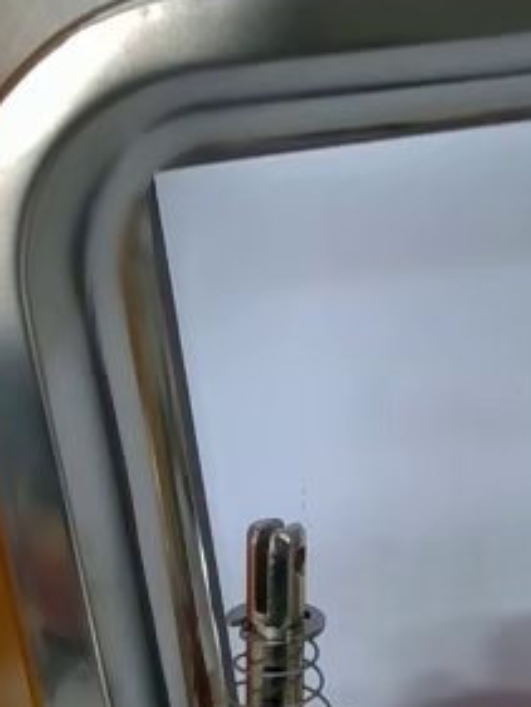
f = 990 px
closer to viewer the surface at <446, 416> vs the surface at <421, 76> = The surface at <421, 76>.
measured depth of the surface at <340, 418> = 17.1 centimeters.
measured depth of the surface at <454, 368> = 17.0 centimeters.
